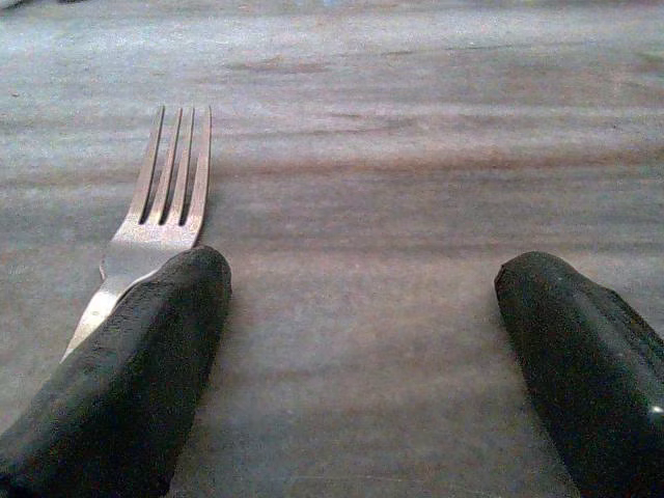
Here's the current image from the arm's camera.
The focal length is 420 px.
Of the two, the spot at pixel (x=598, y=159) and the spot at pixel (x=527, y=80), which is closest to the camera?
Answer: The spot at pixel (x=598, y=159).
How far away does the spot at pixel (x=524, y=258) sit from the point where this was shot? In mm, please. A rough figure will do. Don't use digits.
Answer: Ninety-three millimetres.
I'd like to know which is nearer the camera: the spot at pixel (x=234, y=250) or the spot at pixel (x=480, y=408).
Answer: The spot at pixel (x=480, y=408).
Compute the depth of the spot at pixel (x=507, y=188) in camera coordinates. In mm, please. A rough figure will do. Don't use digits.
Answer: One hundred twenty-one millimetres.
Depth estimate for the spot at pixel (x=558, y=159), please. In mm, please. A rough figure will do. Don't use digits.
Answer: One hundred twenty-nine millimetres.
